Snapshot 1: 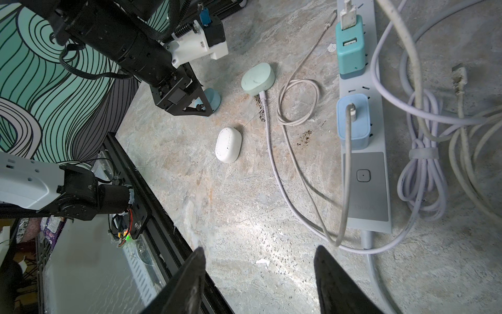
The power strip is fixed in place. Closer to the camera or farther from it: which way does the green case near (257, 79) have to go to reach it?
closer

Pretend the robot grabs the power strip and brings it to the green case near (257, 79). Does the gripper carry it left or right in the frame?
left

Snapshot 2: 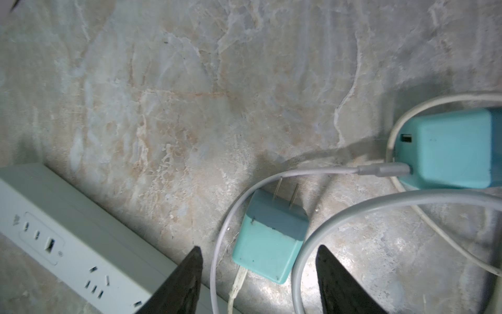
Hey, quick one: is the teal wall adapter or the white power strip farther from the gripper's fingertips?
white power strip

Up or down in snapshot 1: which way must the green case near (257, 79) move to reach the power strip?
down

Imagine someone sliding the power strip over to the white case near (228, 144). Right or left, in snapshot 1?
left

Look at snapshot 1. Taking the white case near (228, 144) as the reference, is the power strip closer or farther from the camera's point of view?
closer

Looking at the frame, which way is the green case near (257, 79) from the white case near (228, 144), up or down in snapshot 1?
up

